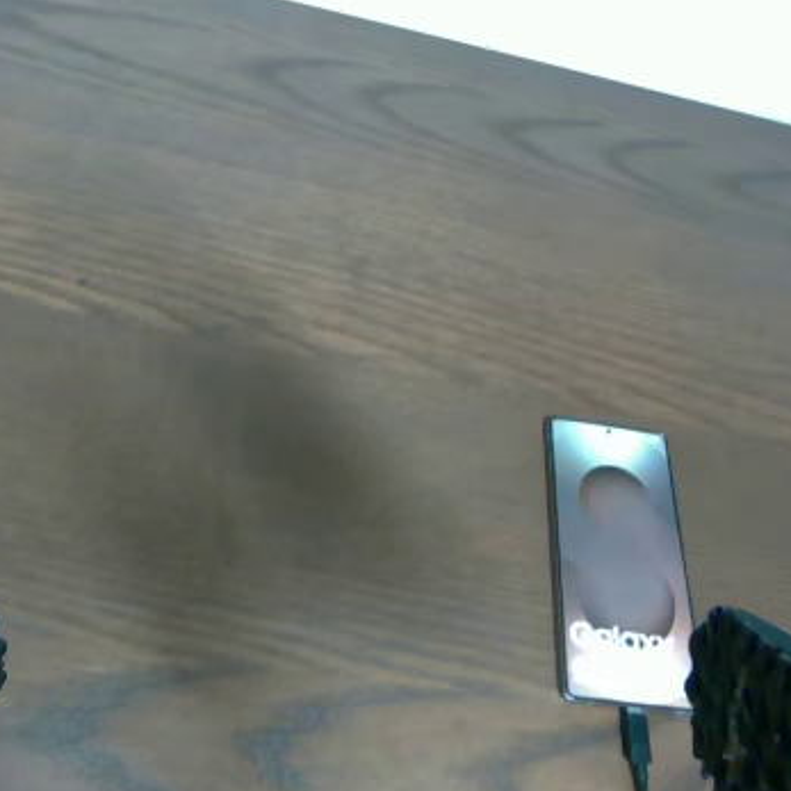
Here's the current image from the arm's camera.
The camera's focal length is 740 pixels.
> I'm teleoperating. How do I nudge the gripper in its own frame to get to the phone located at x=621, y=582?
It's 15.0 centimeters to the right, 20.1 centimeters down and 24.5 centimeters forward in the gripper's frame.
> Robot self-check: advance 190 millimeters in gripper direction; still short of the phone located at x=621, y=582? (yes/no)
Yes
